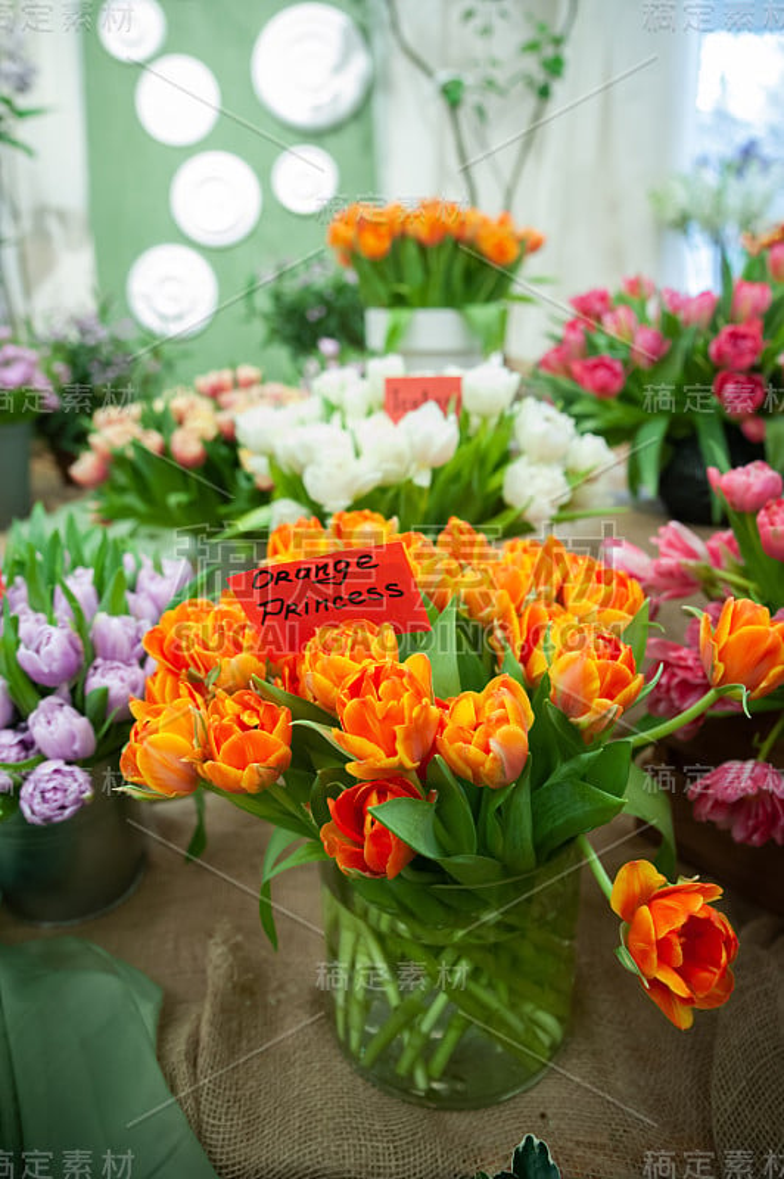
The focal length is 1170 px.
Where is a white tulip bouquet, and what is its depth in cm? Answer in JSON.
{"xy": [420, 456], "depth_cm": 107.6}
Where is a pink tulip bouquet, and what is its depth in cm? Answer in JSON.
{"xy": [177, 450], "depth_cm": 141.3}
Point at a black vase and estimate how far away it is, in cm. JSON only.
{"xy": [694, 476], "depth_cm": 141.5}
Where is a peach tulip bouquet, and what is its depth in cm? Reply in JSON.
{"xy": [445, 790], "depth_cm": 70.7}
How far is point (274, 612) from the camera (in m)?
0.766
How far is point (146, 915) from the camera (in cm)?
103.0
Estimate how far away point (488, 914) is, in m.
0.753
